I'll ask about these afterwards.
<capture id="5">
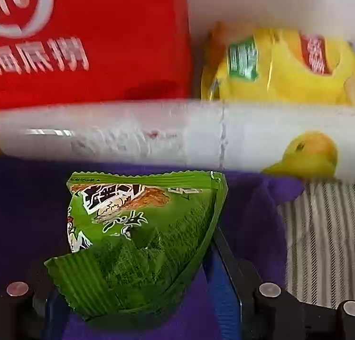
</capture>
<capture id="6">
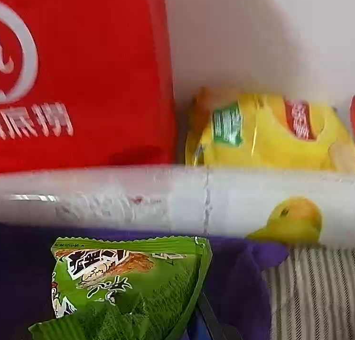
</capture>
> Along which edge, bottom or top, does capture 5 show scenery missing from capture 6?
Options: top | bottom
bottom
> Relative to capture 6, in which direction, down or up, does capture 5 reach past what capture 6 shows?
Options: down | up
down
